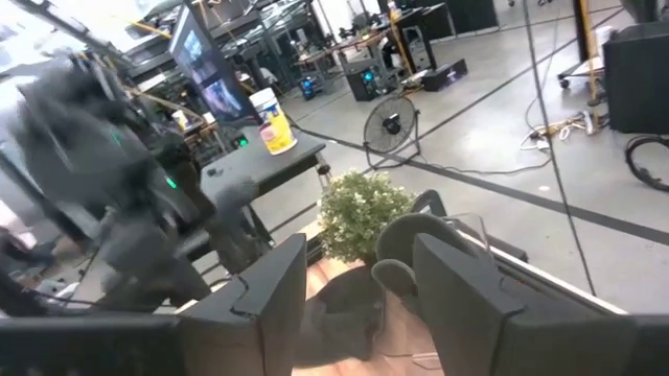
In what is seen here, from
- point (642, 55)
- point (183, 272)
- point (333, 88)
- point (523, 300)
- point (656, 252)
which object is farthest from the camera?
point (333, 88)

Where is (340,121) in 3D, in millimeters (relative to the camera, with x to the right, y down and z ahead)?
(126, -972, 4791)

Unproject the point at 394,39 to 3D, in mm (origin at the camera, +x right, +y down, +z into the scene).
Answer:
(896, -2143, 4770)

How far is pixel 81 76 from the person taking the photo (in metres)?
0.304

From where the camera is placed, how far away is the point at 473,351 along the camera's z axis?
0.072 metres

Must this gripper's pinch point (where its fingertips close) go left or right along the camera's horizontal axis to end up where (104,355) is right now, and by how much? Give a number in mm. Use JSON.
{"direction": "left", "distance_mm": 35}

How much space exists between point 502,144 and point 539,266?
1322 mm

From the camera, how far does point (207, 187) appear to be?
1.250 meters

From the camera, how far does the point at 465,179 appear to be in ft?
8.015

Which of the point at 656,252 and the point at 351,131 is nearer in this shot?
the point at 656,252

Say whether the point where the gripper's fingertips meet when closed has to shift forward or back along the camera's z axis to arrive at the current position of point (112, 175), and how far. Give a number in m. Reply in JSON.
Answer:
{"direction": "forward", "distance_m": 0.158}

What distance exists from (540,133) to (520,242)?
1.190 meters

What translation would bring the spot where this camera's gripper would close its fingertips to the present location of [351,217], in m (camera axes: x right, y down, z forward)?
(0.024, 0.028, 0.464)

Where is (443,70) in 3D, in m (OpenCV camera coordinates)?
(1.453, -1.552, 4.356)

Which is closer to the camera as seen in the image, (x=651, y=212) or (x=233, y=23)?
(x=651, y=212)

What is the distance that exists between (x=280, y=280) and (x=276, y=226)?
113.71 inches

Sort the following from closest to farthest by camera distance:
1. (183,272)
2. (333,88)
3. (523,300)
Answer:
(523,300)
(183,272)
(333,88)

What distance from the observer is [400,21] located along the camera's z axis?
460.4 centimetres

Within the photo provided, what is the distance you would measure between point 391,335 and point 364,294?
0.297 ft

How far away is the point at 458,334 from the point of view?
0.077 m

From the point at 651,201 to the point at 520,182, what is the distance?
64.4 cm

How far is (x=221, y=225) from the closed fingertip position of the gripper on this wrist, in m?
0.271

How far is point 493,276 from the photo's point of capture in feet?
0.244

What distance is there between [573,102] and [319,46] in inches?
155.20

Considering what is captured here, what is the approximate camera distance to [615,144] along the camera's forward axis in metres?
2.032

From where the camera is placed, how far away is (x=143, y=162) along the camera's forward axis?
30.8 centimetres

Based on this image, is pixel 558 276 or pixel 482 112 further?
pixel 482 112
